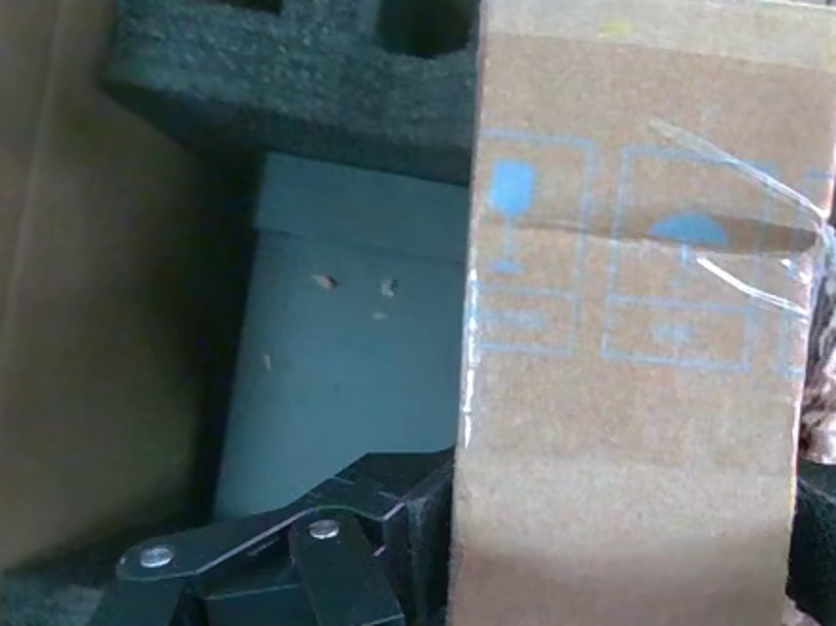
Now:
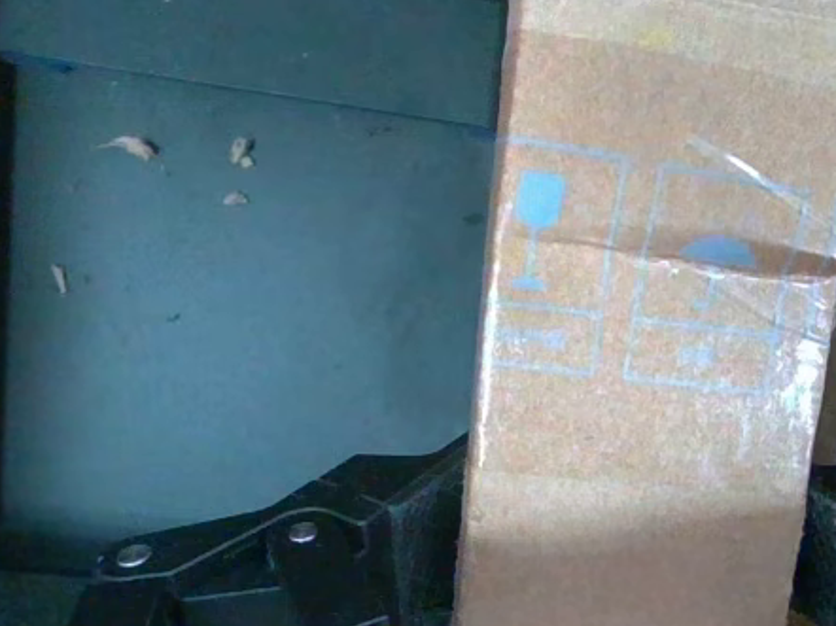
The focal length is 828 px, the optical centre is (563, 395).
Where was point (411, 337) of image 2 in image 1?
hidden
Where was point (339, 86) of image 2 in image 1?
[451, 250]
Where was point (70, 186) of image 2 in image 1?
[282, 305]
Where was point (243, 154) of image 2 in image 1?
[389, 288]
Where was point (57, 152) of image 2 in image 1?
[277, 284]
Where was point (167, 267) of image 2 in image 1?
[334, 358]
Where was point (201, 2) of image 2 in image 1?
[373, 200]
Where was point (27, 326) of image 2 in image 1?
[244, 390]
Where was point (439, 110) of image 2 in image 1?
hidden
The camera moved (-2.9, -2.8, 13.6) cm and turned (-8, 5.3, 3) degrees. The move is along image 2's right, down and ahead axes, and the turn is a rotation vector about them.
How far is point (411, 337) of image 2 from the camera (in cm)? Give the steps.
Match in image 1: hidden, so can't triangulate
Estimated depth ≈ 28.1 cm
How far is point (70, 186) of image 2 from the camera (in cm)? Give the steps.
Match in image 1: (282, 305)
Lens distortion: small
Corrected for the turn = (282, 305) rotated by (8, -5.3, -3) degrees = (177, 198)
Shift in x = 177 - 70 = 107 px
Pixels from centre = 177 - 563 = -386 px
Depth = (focal length · move right - pixels from centre · move ahead) / shift = (828 · (-2.9) - (-386) · 13.6) / 107 = (-2401.2 - (-5249.6)) / 107 = 2848.4 / 107 = 26.6 cm
